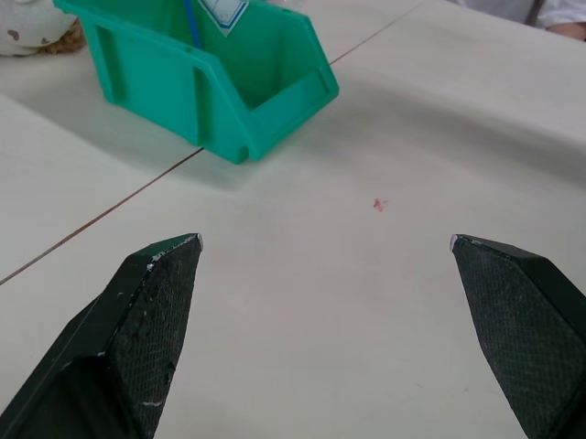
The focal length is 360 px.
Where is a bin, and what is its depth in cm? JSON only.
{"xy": [236, 95], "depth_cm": 21.9}
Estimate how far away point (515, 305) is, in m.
0.074
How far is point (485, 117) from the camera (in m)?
0.347
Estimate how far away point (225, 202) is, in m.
0.237
